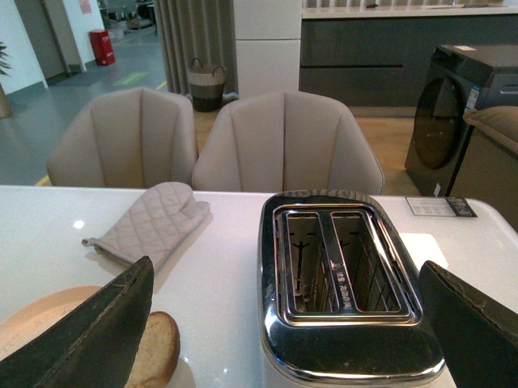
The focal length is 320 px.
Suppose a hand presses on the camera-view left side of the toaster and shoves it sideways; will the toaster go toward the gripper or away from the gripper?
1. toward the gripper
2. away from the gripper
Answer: 2
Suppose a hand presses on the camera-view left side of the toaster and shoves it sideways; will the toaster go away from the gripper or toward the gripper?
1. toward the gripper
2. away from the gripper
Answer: 2
